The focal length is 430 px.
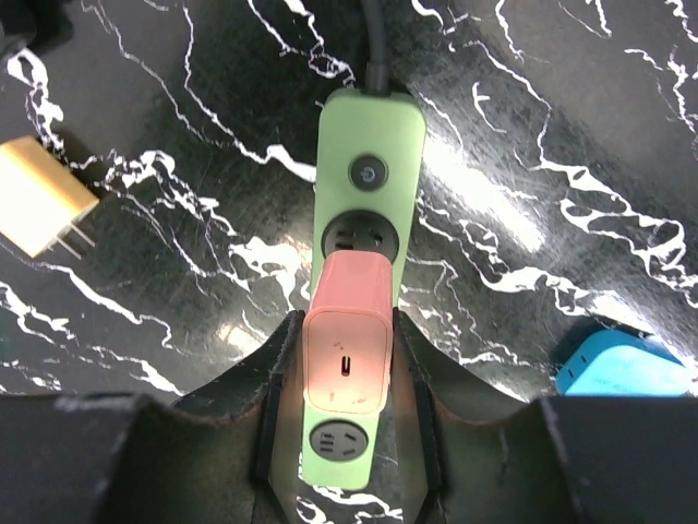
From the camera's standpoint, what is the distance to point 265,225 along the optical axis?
0.758 ft

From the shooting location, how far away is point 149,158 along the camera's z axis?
0.708ft

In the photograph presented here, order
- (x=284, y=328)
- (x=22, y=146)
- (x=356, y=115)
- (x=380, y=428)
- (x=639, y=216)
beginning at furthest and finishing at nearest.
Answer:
(x=380, y=428), (x=639, y=216), (x=22, y=146), (x=356, y=115), (x=284, y=328)

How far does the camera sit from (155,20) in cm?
18.7

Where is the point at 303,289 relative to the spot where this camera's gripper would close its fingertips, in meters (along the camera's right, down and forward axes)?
(-0.027, -0.006, 0.100)

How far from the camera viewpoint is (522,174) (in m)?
0.214

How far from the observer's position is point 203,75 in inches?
7.77

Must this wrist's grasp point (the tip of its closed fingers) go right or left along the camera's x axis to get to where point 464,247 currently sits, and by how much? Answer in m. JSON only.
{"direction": "right", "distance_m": 0.062}

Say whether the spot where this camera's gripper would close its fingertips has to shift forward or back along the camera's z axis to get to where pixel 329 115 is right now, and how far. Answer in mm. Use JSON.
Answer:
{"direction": "forward", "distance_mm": 28}

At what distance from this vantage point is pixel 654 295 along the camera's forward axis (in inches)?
9.59

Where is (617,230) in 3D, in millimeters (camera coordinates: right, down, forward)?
(141, -19, 226)

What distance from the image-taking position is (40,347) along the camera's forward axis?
10.86 inches

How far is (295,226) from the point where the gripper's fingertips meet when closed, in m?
0.096

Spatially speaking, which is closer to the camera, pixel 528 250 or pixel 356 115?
pixel 356 115

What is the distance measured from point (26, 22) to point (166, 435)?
0.217 m

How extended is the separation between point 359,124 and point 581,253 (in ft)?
0.473

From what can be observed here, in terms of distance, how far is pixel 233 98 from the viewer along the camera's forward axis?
0.661 feet

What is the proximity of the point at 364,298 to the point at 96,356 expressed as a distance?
230mm

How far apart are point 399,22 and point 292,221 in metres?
0.107

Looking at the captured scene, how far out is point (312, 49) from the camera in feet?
0.626

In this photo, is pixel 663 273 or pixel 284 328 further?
pixel 663 273

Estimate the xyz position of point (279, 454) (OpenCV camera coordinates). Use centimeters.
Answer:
(-1.7, 4.2, 9.6)

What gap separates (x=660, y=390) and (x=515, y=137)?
181 millimetres

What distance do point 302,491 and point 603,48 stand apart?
34.7cm

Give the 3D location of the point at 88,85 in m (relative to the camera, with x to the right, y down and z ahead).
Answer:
(-0.126, -0.086, 0.201)

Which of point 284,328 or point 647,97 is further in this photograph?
point 647,97

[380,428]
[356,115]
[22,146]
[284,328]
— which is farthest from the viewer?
[380,428]
